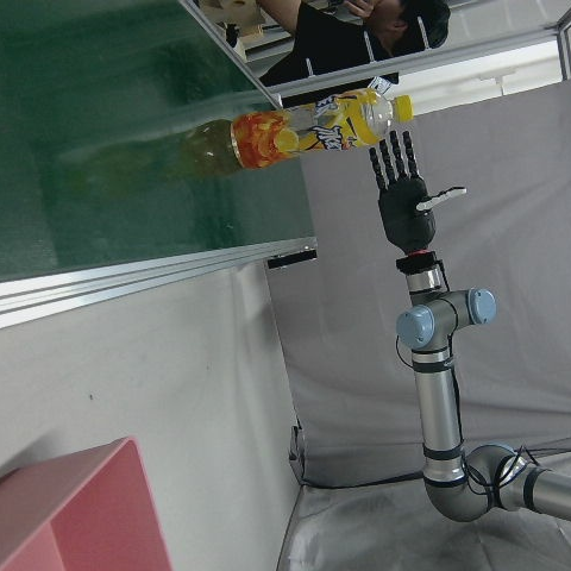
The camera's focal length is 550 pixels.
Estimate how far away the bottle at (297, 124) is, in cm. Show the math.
Actual size ≈ 5.5 cm
Endpoints: (294, 107), (303, 153)
Size in pixels = √((303 − 294)² + (153 − 107)²) = 47 px
Distance from the camera = focal length × actual size / size in pixels = 550 × 5.5 / 47 = 64.4 cm
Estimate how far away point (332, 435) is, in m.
1.61
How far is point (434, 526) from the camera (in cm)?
131.1
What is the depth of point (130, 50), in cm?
39.6
